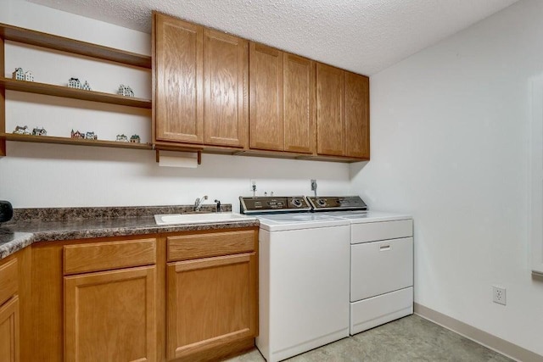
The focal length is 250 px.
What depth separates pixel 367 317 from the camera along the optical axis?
1939mm

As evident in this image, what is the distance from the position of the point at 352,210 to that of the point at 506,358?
1481mm

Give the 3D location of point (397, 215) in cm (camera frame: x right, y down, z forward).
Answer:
(110, 30, 217)

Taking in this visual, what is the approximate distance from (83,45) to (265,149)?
1.44 metres

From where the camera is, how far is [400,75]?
2.39 m

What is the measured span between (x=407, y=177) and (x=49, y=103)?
9.53 ft

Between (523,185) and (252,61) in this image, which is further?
(252,61)

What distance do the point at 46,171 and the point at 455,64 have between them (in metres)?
3.13

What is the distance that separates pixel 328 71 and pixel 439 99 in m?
1.00

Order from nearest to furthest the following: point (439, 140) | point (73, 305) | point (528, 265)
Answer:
point (73, 305) < point (528, 265) < point (439, 140)

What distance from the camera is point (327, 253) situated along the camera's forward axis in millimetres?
1770

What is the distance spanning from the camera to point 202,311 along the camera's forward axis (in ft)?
5.09

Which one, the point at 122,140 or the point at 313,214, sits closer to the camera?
the point at 122,140

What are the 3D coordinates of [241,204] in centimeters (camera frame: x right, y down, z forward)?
(-27, 21, 218)

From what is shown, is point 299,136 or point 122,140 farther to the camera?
point 299,136

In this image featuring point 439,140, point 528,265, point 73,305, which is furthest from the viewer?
point 439,140

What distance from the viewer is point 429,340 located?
5.94 feet

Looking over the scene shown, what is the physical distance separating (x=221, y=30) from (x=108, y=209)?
1606 millimetres

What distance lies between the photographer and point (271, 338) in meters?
1.58

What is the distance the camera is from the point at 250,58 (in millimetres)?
2033

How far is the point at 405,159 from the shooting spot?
7.66 feet

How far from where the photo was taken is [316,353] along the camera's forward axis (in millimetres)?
1691

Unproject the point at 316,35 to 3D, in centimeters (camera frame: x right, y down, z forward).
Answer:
(35, -116, 197)
